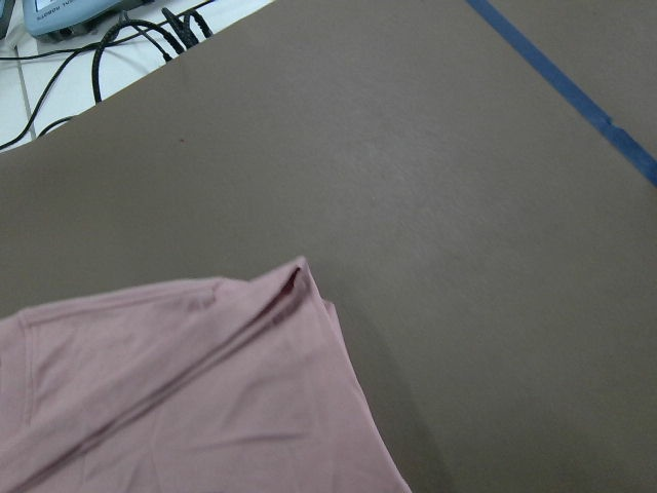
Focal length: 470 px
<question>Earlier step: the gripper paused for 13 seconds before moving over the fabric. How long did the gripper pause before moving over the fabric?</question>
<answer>13 seconds</answer>
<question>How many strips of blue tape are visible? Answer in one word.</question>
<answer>One</answer>
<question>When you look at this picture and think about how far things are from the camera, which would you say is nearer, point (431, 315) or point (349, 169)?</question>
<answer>point (431, 315)</answer>
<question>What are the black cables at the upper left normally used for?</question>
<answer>They are normally used to carry power or signals between devices.</answer>
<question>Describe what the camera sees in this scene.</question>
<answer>A piece of pink fabric with a folded edge lies on a brownish-grey surface. A strip of blue tape crosses the upper right. In the upper left, black cables and part of a grey-blue device sit on a white tiled area.</answer>
